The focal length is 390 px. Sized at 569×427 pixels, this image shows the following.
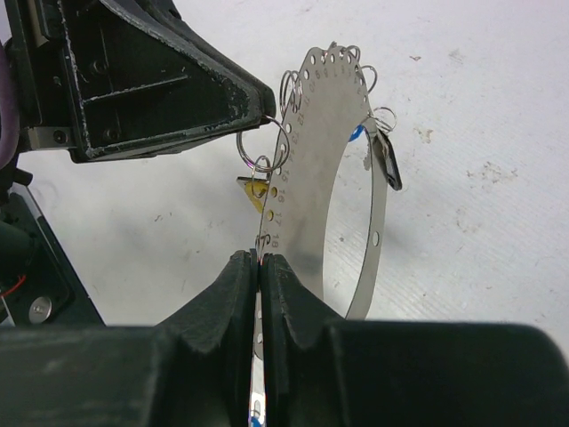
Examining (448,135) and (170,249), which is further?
(170,249)

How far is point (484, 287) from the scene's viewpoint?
30.0cm

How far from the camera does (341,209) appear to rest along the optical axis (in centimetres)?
35.9

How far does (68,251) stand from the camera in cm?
43.0

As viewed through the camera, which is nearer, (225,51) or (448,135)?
(448,135)

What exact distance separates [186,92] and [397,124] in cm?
27.6

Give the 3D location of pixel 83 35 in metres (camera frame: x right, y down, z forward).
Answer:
(-0.086, -0.076, 0.159)

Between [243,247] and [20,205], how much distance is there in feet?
1.04

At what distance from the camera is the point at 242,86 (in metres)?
0.14

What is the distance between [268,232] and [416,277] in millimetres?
204

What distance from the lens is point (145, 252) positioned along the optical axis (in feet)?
1.31

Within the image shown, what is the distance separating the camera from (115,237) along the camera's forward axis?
1.377ft

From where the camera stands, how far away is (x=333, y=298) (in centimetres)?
32.7

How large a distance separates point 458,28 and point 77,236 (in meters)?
0.48

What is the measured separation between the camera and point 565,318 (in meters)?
0.28

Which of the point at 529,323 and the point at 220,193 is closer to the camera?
the point at 529,323

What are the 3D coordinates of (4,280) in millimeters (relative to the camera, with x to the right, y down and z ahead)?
(-308, 74, 407)

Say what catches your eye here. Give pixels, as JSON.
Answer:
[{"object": "keyring", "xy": [286, 151]}]
